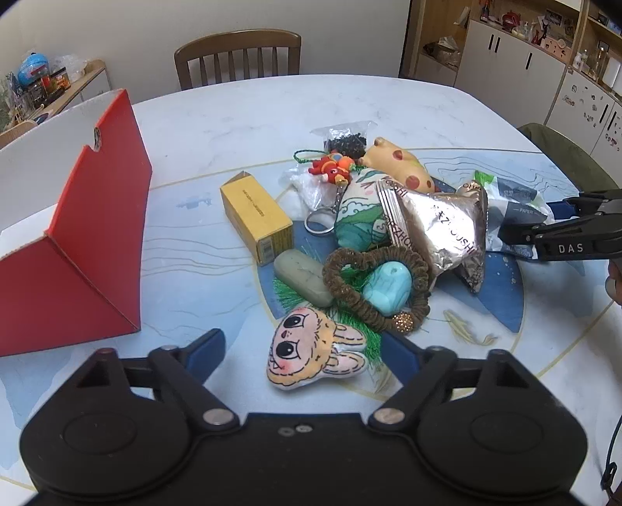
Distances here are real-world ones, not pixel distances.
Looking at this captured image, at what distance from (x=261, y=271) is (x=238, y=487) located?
179mm

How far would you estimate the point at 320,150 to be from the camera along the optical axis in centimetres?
31.2

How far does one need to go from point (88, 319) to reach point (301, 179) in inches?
8.31

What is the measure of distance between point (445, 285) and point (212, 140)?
30.6cm

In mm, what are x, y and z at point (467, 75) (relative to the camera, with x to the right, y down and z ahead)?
(1382, -1621, 1785)

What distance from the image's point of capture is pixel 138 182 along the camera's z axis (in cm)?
23.8

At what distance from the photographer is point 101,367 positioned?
0.07 meters

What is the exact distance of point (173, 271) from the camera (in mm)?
212

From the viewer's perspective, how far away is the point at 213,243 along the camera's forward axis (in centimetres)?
23.0

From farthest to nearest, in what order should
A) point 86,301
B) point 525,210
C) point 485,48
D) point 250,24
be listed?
point 485,48, point 250,24, point 525,210, point 86,301

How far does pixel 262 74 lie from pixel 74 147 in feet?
2.98

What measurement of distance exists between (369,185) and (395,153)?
54 mm

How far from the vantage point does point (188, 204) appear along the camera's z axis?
0.26 m

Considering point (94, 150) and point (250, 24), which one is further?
point (250, 24)

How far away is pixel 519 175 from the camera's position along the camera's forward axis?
0.32 metres

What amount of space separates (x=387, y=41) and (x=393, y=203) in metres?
1.26

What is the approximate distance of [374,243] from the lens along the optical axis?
213 mm

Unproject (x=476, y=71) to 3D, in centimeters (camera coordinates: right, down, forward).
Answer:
(140.9, -159.5, 167.4)

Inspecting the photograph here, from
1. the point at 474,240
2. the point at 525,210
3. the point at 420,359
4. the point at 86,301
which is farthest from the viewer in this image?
the point at 525,210

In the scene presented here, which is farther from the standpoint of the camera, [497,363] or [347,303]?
[347,303]

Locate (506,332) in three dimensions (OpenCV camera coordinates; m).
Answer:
(0.160, 0.053, 0.186)

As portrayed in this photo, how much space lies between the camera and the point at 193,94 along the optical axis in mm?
425
